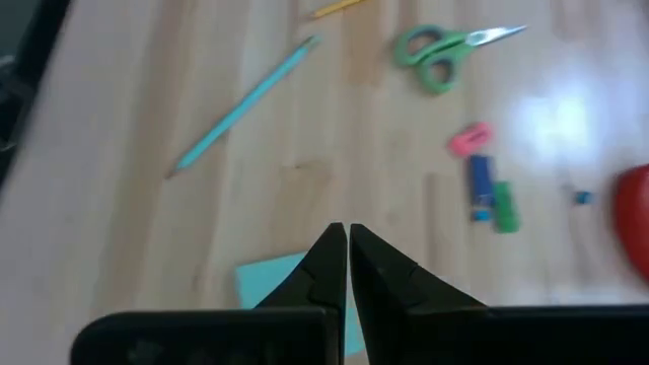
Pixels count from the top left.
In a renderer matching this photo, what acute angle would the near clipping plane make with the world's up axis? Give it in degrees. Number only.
68

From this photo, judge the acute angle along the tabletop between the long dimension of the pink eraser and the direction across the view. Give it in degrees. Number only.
32

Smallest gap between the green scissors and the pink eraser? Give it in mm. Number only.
43

